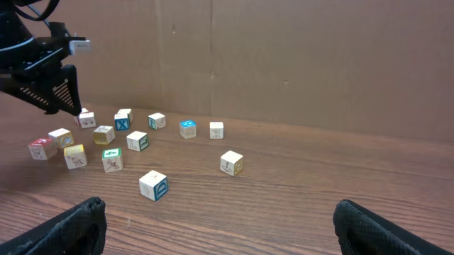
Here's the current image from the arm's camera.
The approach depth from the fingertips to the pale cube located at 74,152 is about 27.7 centimetres.
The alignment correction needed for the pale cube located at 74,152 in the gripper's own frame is 26.9 centimetres to the left and 14.0 centimetres down.
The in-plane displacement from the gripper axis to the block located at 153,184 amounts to 10.7 centimetres to the left and 14.8 centimetres down.
